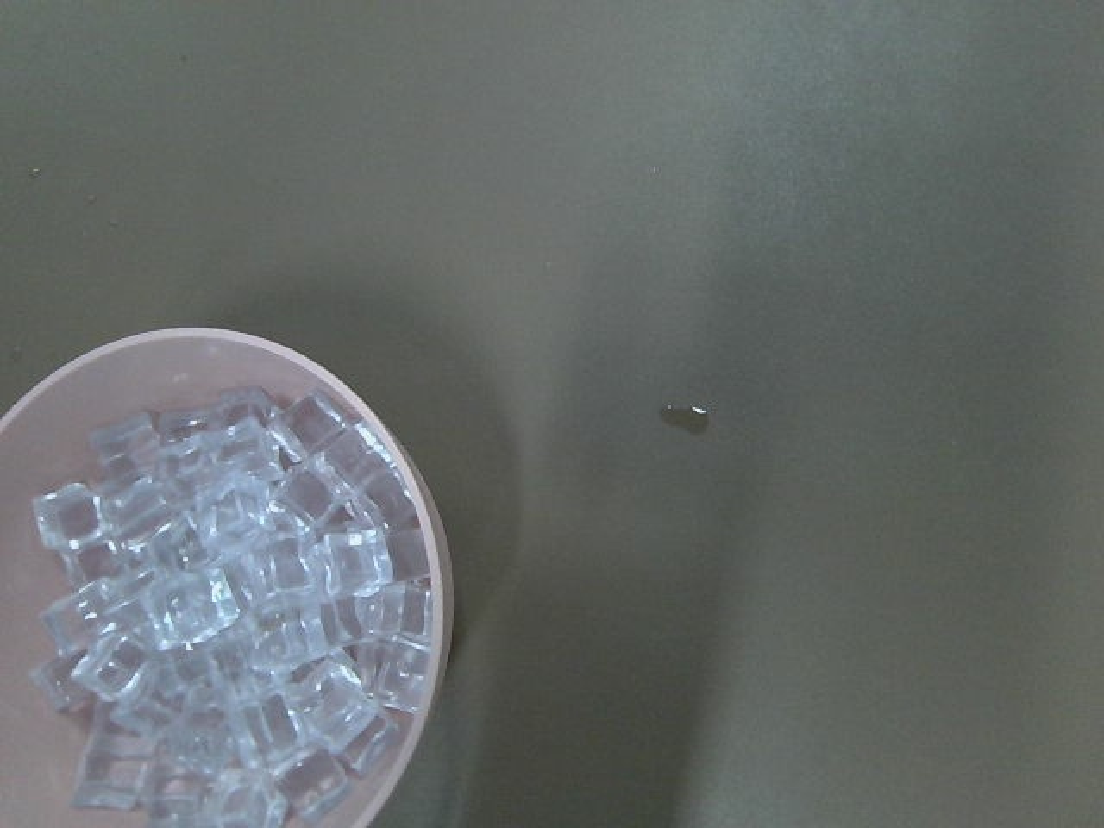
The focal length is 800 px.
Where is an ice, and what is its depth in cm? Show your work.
Location: (66, 513)
Opposite edges: (62, 487), (77, 548)
Size in pixels = sqrt((77 - 62)**2 + (548 - 487)**2) = 63 px
Real size ~ 2.6 cm
Depth = focal length * real size / size in pixels = 800 * 2.6 / 63 = 33.0 cm
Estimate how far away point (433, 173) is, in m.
0.38
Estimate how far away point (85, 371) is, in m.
0.30
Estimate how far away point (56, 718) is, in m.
0.32
